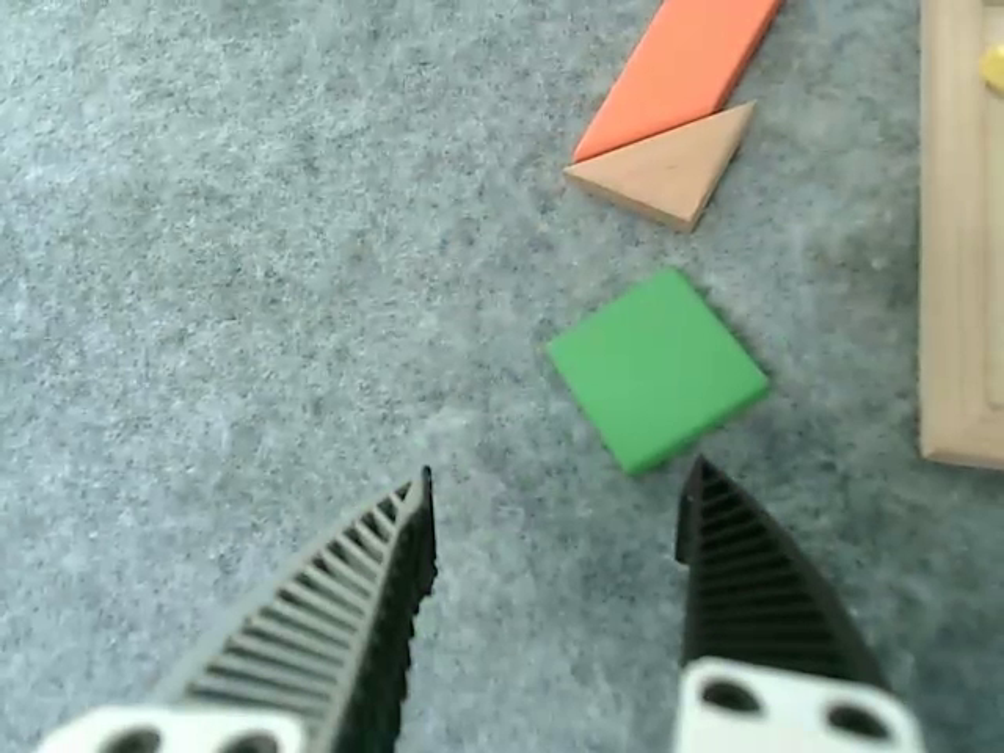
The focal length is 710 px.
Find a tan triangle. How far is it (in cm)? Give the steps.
Pixel: (667, 162)
Edges: (658, 135), (691, 230)
Size in pixels = √((691 - 658)² + (230 - 135)²) = 101 px
Physical size ≈ 2.4 cm
Depth = focal length · physical size / size in pixels = 710 · 2.4 / 101 = 16.9 cm
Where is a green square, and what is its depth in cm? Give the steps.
Pixel: (659, 369)
Edges: (587, 414), (724, 323)
Size in pixels = √((724 - 587)² + (414 - 323)²) = 164 px
Physical size ≈ 3.5 cm
Depth = focal length · physical size / size in pixels = 710 · 3.5 / 164 = 15.2 cm
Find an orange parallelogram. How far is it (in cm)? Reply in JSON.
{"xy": [678, 71], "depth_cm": 16.3}
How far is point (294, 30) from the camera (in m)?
0.198
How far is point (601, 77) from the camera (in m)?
0.174
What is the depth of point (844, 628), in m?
0.086
